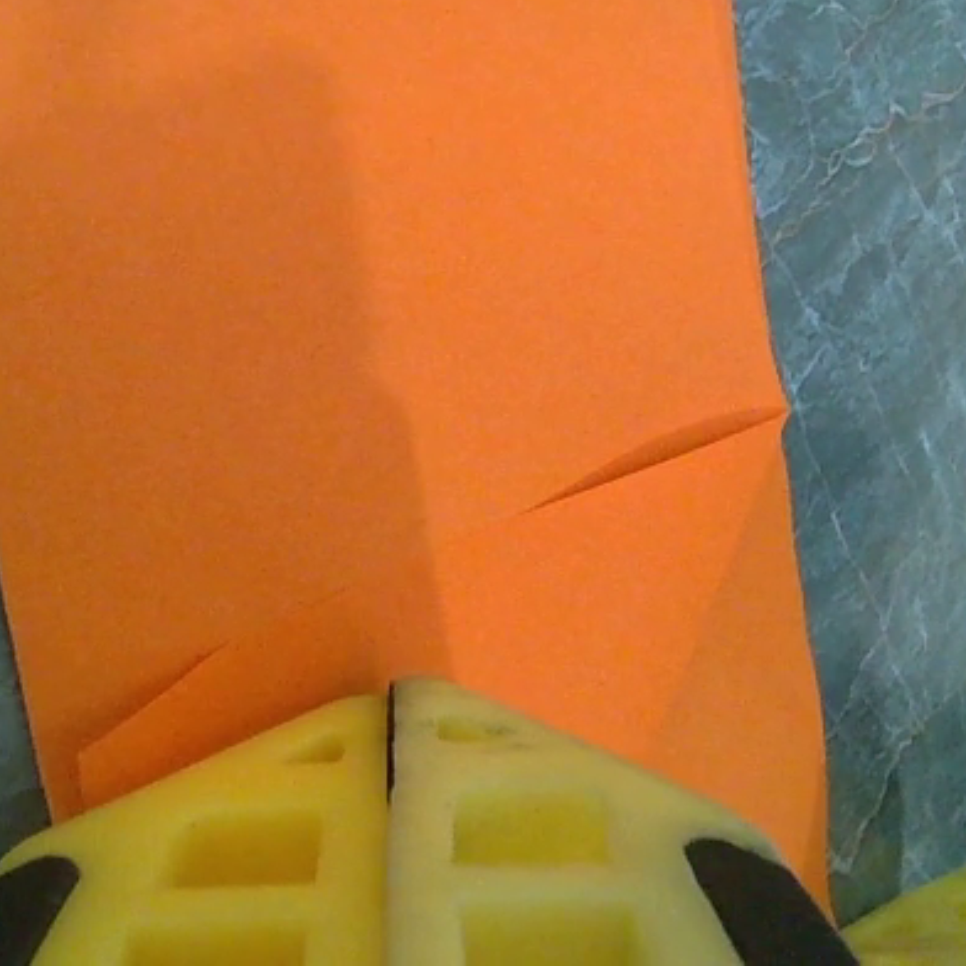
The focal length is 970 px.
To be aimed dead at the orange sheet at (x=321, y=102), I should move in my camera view up.
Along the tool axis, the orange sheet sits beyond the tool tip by 23 mm.
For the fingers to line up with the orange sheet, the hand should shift 8 mm left.
